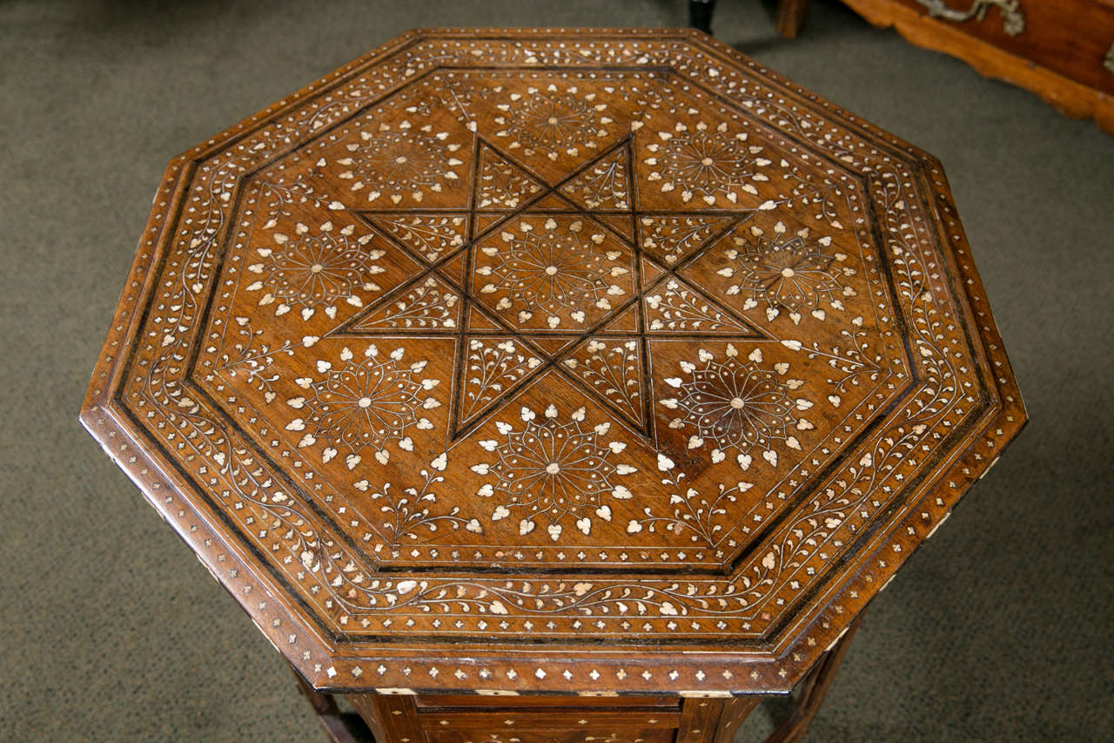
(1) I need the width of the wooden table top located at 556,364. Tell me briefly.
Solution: Width-wise, the wooden table top located at 556,364 comes in at 60 cm.
